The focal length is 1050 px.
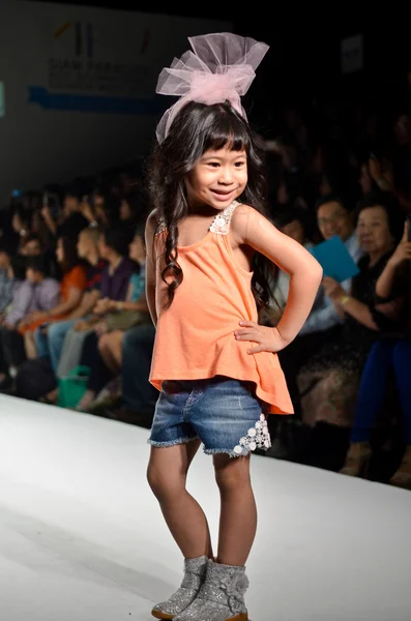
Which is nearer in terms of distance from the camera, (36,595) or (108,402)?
(36,595)

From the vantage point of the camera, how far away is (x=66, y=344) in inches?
214

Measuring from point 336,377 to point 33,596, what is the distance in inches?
67.6

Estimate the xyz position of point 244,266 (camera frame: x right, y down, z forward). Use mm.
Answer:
(77, -86, 2039)

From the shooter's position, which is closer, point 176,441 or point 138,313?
point 176,441

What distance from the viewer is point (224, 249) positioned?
6.48 feet

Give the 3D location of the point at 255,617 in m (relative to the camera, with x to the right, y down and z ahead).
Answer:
(0.10, 0.61, 2.07)

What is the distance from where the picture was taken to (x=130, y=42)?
21.1ft

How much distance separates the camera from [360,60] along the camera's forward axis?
5.10 m

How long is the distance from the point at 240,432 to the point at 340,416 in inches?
68.1

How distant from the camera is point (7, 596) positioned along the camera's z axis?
2.19 metres

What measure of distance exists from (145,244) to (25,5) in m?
4.68

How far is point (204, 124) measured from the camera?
1959mm

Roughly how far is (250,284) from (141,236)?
2.86m

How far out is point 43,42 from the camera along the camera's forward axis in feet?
21.0

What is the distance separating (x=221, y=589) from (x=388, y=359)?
1.64 m

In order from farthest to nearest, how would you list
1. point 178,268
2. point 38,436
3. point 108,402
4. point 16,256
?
1. point 16,256
2. point 108,402
3. point 38,436
4. point 178,268

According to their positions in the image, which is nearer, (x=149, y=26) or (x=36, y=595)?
(x=36, y=595)

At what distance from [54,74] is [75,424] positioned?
2755 millimetres

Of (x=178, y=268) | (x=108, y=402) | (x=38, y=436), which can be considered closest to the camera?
(x=178, y=268)

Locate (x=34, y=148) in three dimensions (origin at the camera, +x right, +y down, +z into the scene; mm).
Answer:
(-1083, -1027, 6625)

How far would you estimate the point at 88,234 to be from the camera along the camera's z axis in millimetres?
5500

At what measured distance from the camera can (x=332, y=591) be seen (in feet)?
7.25
